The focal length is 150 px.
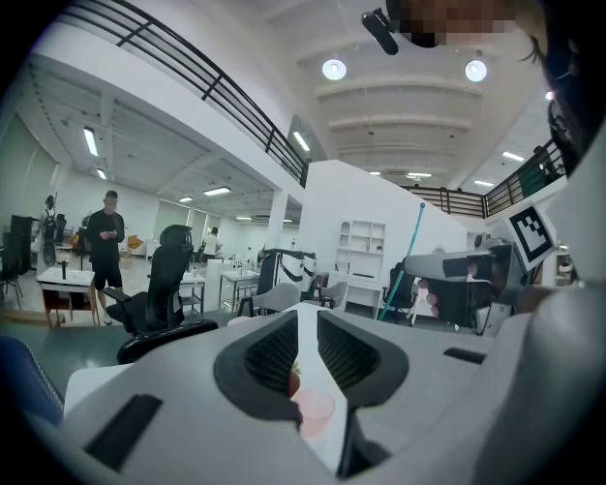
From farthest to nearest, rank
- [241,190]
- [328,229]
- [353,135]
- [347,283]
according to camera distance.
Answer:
1. [353,135]
2. [241,190]
3. [328,229]
4. [347,283]

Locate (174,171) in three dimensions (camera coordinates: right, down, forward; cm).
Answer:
(-319.0, -175.2, 272.5)

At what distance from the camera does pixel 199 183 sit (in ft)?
11.06

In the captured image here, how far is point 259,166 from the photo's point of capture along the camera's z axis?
233.9 centimetres

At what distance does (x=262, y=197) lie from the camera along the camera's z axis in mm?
3861

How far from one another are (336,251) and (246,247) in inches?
162.03

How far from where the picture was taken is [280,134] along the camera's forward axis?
2802 mm

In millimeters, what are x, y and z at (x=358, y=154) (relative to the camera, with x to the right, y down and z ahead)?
(2550, -4046, 5857)

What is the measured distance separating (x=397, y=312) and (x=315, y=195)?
10.303ft

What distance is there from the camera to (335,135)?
504.8 cm

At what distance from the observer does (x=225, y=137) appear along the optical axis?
164.3 cm

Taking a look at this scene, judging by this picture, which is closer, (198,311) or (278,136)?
(198,311)

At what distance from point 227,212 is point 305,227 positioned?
3.25 m

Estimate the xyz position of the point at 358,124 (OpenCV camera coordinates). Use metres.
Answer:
(1.982, -4.219, 4.171)

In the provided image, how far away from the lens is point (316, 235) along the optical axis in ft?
11.14

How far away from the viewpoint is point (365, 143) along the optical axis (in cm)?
509.8

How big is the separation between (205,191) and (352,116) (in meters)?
5.41

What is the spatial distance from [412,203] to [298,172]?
2951 mm

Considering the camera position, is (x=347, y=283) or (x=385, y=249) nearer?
(x=347, y=283)

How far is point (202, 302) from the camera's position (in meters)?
1.78

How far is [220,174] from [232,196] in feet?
4.22

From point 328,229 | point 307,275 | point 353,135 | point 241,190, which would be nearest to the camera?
point 307,275

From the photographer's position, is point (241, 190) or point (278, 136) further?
point (241, 190)
